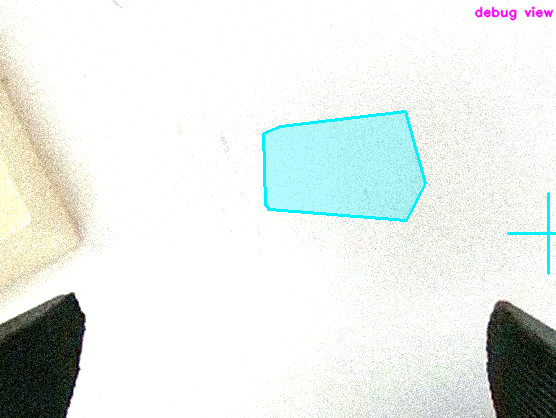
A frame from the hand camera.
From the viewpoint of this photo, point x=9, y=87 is forty-two centimetres away.
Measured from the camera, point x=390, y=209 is thirty-nine centimetres away.
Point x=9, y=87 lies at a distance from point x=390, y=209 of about twenty-three centimetres.
